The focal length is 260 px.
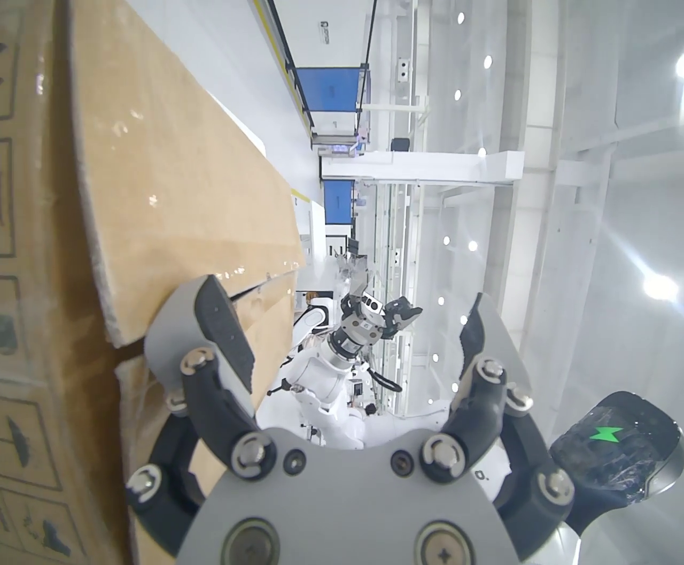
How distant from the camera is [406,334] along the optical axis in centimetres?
919.4

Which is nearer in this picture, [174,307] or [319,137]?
[174,307]

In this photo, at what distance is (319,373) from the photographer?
46.3 centimetres

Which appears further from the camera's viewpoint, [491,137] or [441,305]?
[441,305]

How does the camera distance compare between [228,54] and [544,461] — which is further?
[228,54]

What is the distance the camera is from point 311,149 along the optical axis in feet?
18.99

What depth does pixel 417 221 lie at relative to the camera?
8.71 metres

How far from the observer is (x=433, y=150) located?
7699mm

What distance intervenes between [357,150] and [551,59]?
5280 mm

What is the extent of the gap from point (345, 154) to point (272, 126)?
4.57m

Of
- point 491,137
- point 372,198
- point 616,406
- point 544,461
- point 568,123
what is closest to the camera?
point 544,461

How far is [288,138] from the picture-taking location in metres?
3.71

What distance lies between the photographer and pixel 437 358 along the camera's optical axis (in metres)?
9.30

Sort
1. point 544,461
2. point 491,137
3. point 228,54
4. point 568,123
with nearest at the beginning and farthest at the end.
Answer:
1. point 544,461
2. point 228,54
3. point 568,123
4. point 491,137

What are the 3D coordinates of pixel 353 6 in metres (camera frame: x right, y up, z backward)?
(0.036, 2.712, -2.337)

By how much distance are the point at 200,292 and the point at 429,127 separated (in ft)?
29.79

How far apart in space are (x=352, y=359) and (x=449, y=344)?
9.23 m

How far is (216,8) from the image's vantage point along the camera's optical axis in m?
1.52

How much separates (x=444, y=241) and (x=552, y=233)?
2981mm

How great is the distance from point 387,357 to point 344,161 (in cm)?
667.0

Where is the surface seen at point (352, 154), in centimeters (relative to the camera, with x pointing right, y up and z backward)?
(9.5, 356.2, -705.3)

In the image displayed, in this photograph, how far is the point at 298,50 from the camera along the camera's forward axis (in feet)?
9.85

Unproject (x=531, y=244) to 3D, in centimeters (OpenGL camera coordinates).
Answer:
(514.0, 107.4, -706.9)
